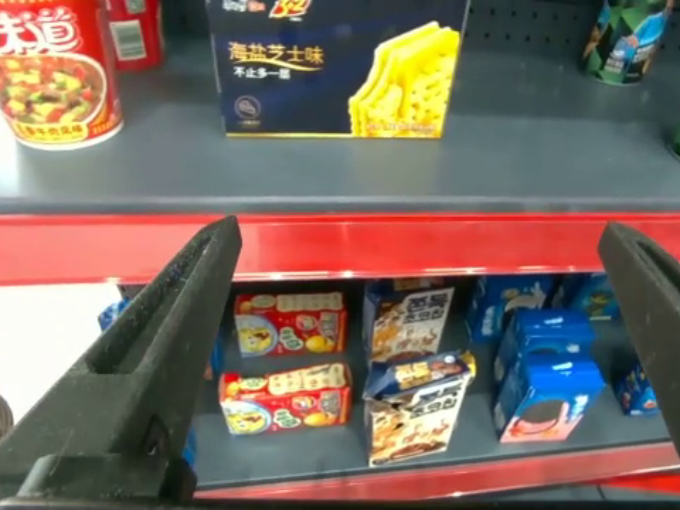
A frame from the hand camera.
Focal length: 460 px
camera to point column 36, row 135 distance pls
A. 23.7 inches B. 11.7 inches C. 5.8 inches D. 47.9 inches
B

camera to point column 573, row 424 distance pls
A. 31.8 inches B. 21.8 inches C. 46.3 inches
B

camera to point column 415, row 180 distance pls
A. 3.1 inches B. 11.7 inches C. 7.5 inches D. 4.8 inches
B

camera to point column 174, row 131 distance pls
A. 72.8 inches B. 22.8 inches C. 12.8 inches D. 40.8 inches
C

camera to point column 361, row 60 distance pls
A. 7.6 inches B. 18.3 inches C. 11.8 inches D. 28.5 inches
C

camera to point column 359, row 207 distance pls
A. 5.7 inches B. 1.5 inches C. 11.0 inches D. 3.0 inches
C

